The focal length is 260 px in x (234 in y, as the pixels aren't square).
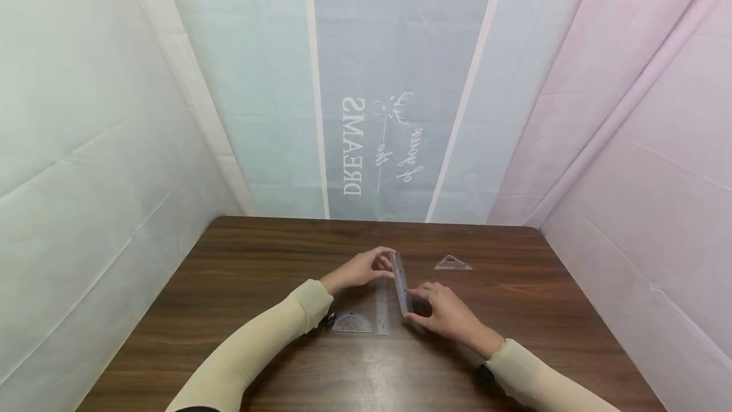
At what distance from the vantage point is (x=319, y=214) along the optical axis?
799 millimetres

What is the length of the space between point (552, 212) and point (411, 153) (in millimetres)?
477

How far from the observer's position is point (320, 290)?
492mm

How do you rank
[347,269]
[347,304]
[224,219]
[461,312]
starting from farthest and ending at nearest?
[224,219] → [347,304] → [347,269] → [461,312]

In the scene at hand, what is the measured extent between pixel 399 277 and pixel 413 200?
25.7 cm

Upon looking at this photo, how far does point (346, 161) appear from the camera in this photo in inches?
26.06

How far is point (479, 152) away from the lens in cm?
64.2

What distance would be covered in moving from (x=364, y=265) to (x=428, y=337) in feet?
0.673

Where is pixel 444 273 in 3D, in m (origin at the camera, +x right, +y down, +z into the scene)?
(0.206, 0.187, 0.661)

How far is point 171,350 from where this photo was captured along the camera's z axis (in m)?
0.515

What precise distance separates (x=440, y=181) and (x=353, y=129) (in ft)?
0.917

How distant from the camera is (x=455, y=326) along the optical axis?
0.460 meters

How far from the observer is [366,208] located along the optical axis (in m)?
0.776

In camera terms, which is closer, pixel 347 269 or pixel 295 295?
pixel 295 295

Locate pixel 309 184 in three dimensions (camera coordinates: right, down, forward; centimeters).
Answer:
(-14.2, -6.5, 71.2)

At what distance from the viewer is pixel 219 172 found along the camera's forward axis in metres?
0.683

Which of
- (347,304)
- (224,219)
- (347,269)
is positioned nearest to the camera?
(347,269)

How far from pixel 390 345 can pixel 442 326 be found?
0.123 m

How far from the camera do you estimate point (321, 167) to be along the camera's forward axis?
0.676 m

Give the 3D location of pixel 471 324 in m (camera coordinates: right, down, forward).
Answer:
(0.193, 0.231, 0.462)

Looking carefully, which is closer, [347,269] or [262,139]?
[347,269]

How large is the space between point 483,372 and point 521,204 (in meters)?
0.496
